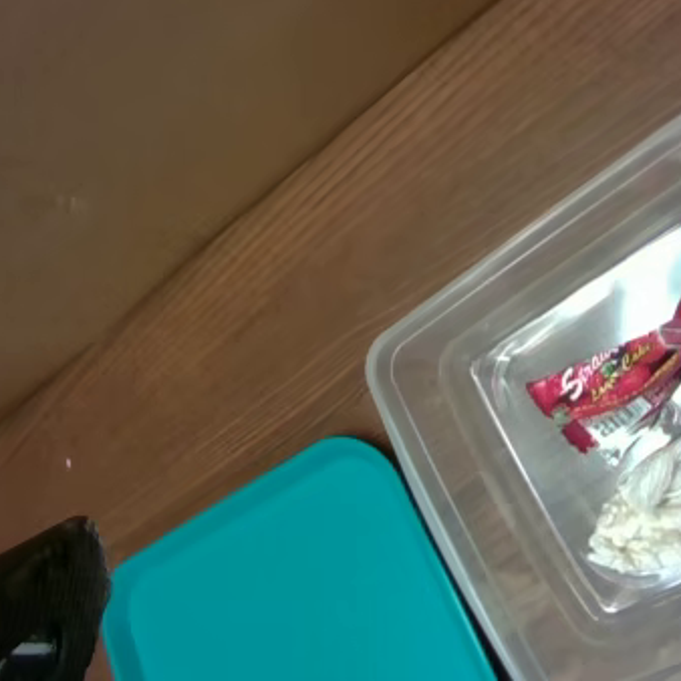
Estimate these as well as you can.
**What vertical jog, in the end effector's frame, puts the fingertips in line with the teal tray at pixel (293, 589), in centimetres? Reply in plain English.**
For the arm to point straight at the teal tray at pixel (293, 589), its up/down shift in the gripper's own frame is 28.7 cm down.

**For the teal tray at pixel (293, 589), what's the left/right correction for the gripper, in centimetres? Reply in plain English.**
Measured left/right from the fingertips, the teal tray at pixel (293, 589) sits 8.6 cm to the left.

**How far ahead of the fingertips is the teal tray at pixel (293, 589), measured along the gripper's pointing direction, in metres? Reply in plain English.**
The along-axis distance from the fingertips to the teal tray at pixel (293, 589) works out to 0.258 m.

